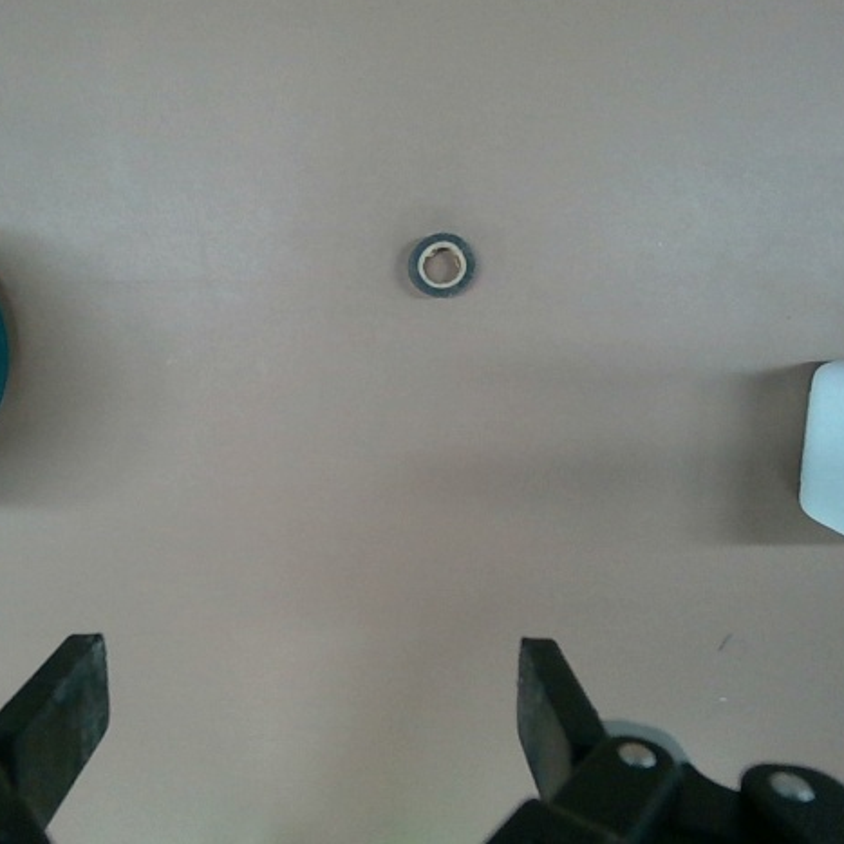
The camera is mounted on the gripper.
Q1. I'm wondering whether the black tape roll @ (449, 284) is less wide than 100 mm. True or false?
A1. true

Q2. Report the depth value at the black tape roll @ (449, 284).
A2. I'd estimate 589 mm.

